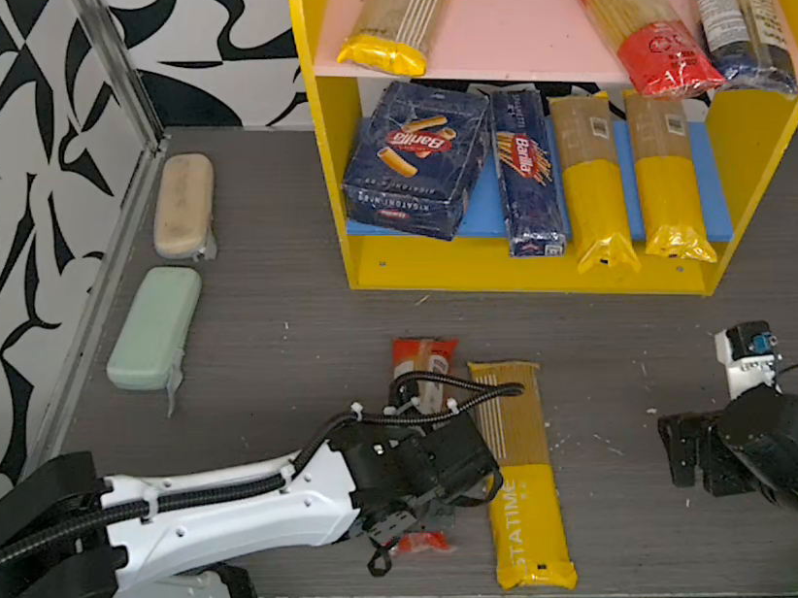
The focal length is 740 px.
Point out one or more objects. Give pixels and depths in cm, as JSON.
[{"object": "blue Barilla pasta box", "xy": [412, 158], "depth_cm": 91.7}, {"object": "plain yellow spaghetti bag", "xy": [587, 134], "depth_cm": 99.1}, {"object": "blue Barilla spaghetti bag", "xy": [532, 181], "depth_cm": 92.7}, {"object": "yellow spaghetti bag with barcode", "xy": [658, 122], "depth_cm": 100.4}, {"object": "blue lower shelf board", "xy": [714, 145], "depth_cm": 98.9}, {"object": "yellow wooden shelf unit", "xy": [519, 158], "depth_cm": 94.4}]
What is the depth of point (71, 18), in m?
1.061
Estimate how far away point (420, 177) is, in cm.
90.0
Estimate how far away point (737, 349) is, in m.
0.646
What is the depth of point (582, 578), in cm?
79.3
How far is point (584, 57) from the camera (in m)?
0.731
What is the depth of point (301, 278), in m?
1.019
